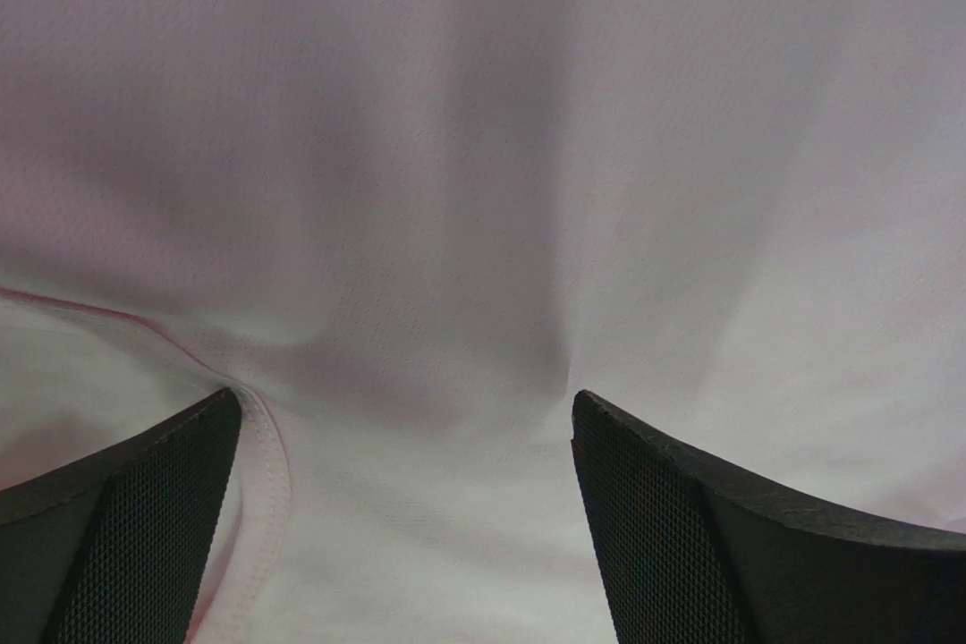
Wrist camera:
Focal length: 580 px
What's the straight-line gap from fingertip to the cloth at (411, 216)? A rough figure will do.
5 cm
